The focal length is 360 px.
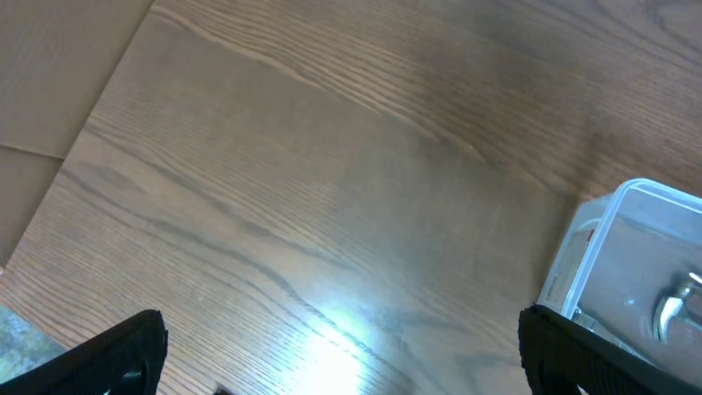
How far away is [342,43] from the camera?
46.3 cm

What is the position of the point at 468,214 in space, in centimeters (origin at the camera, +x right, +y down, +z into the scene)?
(13.4, 1.9, 41.3)

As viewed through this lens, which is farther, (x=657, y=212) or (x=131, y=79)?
(x=131, y=79)

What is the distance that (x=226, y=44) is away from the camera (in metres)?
0.486

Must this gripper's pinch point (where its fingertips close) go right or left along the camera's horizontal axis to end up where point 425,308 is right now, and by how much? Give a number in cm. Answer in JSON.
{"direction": "right", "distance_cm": 8.2}

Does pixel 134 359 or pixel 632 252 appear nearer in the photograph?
pixel 134 359

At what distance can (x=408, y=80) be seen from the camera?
444 millimetres

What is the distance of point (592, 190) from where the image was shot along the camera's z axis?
398 mm

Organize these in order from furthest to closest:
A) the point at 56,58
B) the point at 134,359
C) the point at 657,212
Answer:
the point at 56,58, the point at 657,212, the point at 134,359

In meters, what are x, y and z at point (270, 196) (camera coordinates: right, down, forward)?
(-0.104, -0.001, 0.448)

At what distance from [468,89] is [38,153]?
22.74 inches

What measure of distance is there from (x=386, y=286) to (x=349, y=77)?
26.4cm

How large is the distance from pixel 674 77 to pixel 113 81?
0.716 m

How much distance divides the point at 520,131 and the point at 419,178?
13.0 centimetres

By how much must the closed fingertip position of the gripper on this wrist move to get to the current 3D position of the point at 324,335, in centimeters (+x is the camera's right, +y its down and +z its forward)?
(-3.4, 12.7, 32.2)

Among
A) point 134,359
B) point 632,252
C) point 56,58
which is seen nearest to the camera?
point 134,359

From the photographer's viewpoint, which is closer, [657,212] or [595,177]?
[657,212]

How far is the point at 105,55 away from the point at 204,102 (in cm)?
16.4

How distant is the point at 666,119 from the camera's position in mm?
398

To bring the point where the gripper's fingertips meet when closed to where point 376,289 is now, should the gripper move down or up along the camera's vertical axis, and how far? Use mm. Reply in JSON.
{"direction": "down", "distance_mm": 73}

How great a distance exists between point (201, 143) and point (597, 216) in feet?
1.504

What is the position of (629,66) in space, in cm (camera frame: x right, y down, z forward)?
(32.2, -15.3, 41.1)

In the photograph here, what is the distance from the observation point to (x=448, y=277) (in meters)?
0.407

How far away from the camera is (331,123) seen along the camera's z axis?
0.450 metres

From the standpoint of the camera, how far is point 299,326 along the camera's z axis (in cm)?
42.2

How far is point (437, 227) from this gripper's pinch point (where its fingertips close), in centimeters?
33.5

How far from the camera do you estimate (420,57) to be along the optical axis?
17.58 inches
